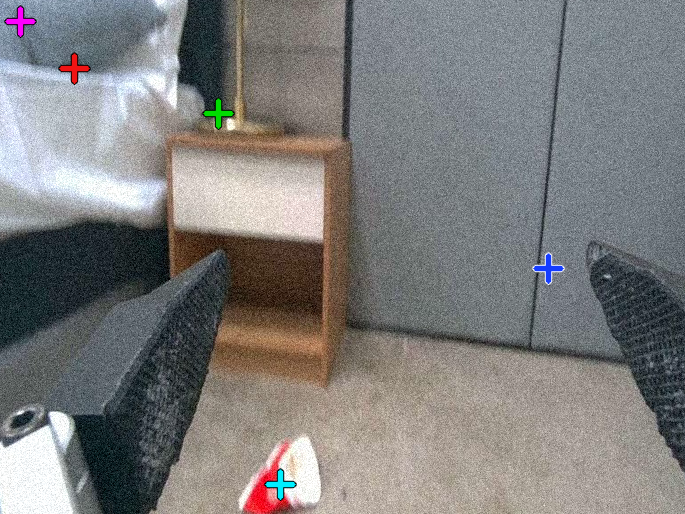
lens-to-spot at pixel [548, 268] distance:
1138 mm
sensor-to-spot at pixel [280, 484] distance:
734 mm
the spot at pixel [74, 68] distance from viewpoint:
887 mm
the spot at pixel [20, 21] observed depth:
815 mm
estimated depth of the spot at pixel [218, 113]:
1225 mm
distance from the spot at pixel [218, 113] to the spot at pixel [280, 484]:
797 mm
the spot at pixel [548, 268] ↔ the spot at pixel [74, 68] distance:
1149 mm
